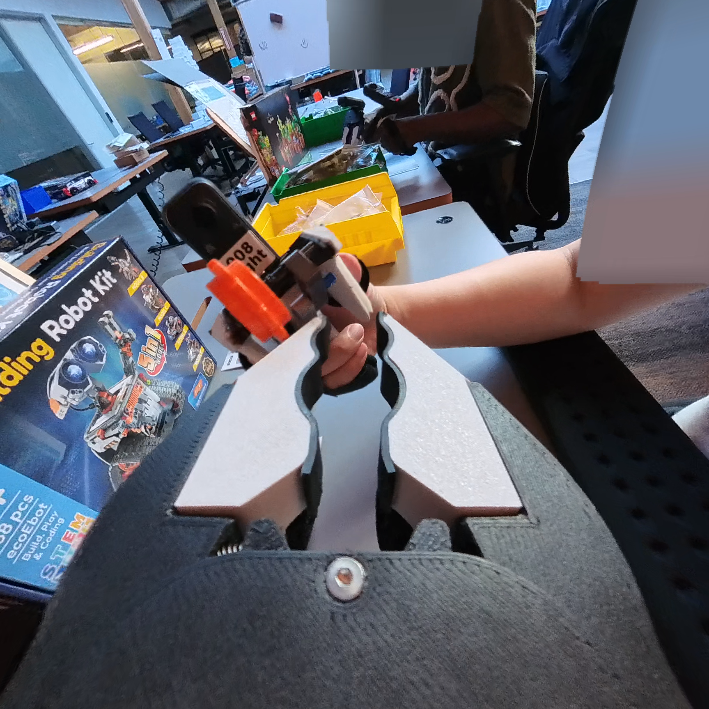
Query: How far into the scene is the surface at (678, 311), counting from the camera? (in metres) Round it. Return JSON.
Result: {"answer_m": 1.2}
Query: Say which is more distant from the camera: the surface at (501, 66) or the surface at (306, 7). Return JSON.
Result: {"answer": "surface at (306, 7)"}
Query: The surface at (591, 609) and the surface at (394, 160): which one is nearer to the camera? Return JSON.
Result: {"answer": "surface at (591, 609)"}
Query: Tell which is farther away: the surface at (196, 72) or the surface at (133, 147). Return JSON.
Result: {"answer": "surface at (133, 147)"}
Query: How far would I have to move to get from the surface at (678, 311) to the surface at (591, 609) in a straight line? (in metres) Round it. Return JSON.
Result: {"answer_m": 1.7}
Query: What's the 3D distance the surface at (306, 7) to the surface at (196, 72)? (in metres) Round it. Return JSON.
Result: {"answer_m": 2.6}
